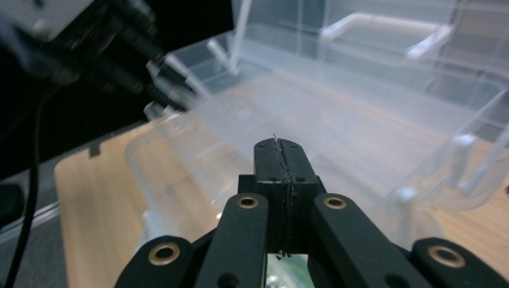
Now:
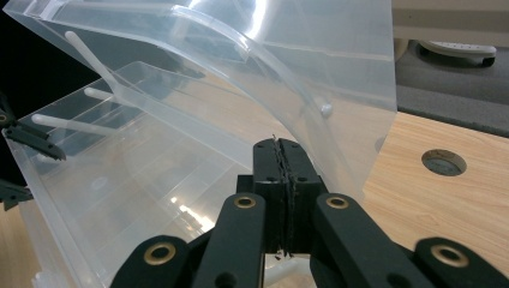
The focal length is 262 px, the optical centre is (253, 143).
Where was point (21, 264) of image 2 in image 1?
[104, 206]
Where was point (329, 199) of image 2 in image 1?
on the gripper
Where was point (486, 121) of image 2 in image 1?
out of view
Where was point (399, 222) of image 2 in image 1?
[477, 246]
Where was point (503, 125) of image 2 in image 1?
out of view
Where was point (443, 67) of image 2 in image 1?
out of view
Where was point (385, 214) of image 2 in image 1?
[461, 235]
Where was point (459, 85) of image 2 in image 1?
out of view
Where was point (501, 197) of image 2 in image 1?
out of view
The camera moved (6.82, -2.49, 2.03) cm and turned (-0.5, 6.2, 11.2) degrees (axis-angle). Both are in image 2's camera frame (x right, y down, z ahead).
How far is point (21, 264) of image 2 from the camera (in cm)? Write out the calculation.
Match in image 1: (104, 206)
Lens distortion: small
With the camera's turn undone = (104, 206) rotated by (0.5, -6.2, -11.2) degrees = (81, 240)
Disparity in x = 81 − 21 = 60 px
Pixels from centre = 81 − 253 = -172 px
Depth = (focal length × move right − pixels from centre × move ahead) ÷ disparity = (262 × 6.82 − (-172) × 2.03) ÷ 60 = (1786.84 − (-349.16)) ÷ 60 = 2136 ÷ 60 = 35.6 cm
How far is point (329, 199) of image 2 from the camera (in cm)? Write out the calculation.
Match in image 1: it moves with the camera, so can't triangulate
Estimated depth ≈ 7.4 cm
